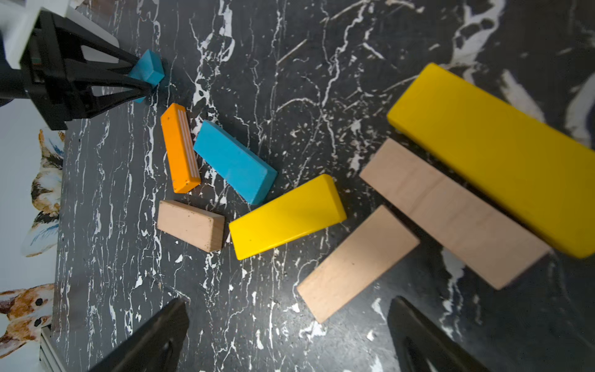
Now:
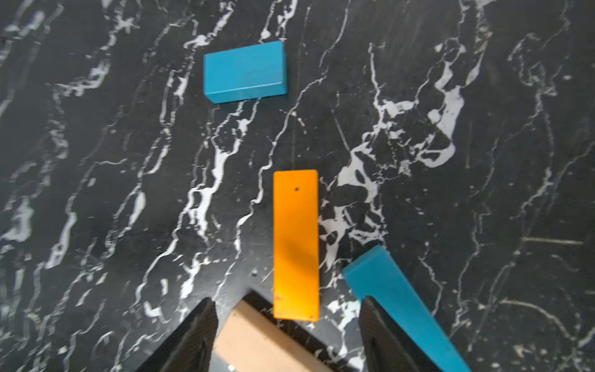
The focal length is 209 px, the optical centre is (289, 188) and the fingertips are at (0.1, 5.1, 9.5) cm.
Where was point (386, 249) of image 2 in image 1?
[220, 123]
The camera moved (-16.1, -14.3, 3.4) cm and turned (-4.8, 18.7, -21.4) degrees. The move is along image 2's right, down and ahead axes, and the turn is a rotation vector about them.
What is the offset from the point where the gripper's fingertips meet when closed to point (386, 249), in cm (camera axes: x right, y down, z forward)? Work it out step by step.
In image 1: (220, 123)
Lens distortion: small
Without the rotation = (220, 123) rotated by (4.8, -18.7, 21.4) degrees = (170, 51)
Disparity in x = 170 − 386 = -216 px
Pixels from centre = 170 − 289 = -119 px
Depth = (focal length × move right − pixels from centre × move ahead) / disparity = (209 × (-16.1) − (-119) × 3.4) / (-216) = (-3364.9 − (-404.6)) / (-216) = -2960.3 / (-216) = 13.7 cm
Right of the camera ≈ 6.5 cm
Down from the camera ≈ 3.7 cm
Offset = (right, down, depth) − fingertips = (6.5, 3.7, 13.7) − (0.1, 5.1, 9.5) = (6.4, -1.4, 4.2) cm
Would the fingertips close on that exact spot? no
